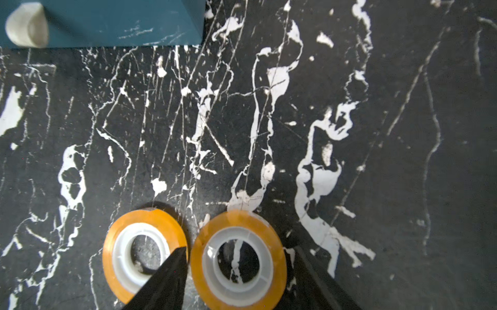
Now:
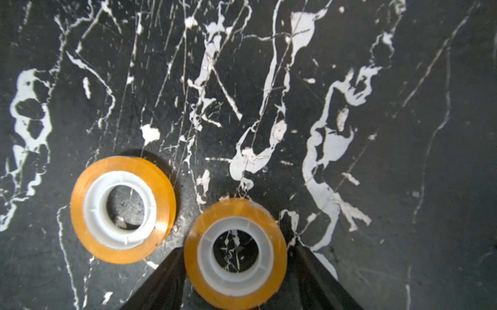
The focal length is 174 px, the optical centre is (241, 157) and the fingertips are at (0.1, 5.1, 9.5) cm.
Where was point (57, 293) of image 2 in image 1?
out of view
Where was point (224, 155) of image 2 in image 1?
[221, 199]
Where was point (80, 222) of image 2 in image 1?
[109, 268]
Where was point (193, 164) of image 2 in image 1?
[195, 210]
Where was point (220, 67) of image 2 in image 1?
[211, 123]
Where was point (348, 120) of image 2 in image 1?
[334, 154]
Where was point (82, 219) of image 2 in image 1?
[111, 266]
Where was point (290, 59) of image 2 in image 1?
[270, 107]
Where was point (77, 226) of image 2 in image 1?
[107, 272]
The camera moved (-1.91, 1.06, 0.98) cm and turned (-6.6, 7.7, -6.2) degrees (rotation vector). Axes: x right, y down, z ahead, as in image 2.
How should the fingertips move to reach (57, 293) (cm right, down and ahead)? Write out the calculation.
Match in image 1: out of view, so can't triangulate
Depth ≈ 10.3 cm
Right of the camera ≈ -10.9 cm
Down from the camera ≈ 7.6 cm
From the fingertips = (right, down, depth) - fingertips = (-10.9, 7.6, 10.3) - (0.1, 5.1, 9.5) = (-11.0, 2.5, 0.8) cm
Between the fingers? no
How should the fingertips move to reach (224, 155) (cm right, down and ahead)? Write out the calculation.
Match in image 1: (221, 199)
Lens distortion: small
With the camera's turn undone = (221, 199) rotated by (6.6, -7.7, 6.2) degrees = (194, 175)
Disparity in x = 194 - 224 = -30 px
Pixels from centre = 194 - 241 = -47 px
Depth = (focal length * move right - pixels from centre * move ahead) / disparity = (174 * (-1.91) - (-47) * 0.98) / (-30) = (-332.34 - (-46.06)) / (-30) = -286.28 / (-30) = 9.5 cm
Right of the camera = (x - centre x) * depth / focal length = (224 - 241) * 9.5 / 174 = -0.9 cm
Down from the camera = (y - centre y) * depth / focal length = (155 - 157) * 9.5 / 174 = -0.1 cm
From the fingertips = (right, down, depth) - fingertips = (-0.9, -0.1, 9.5) - (0.1, 5.1, 9.5) = (-1.0, -5.2, 0.0) cm
Between the fingers? no
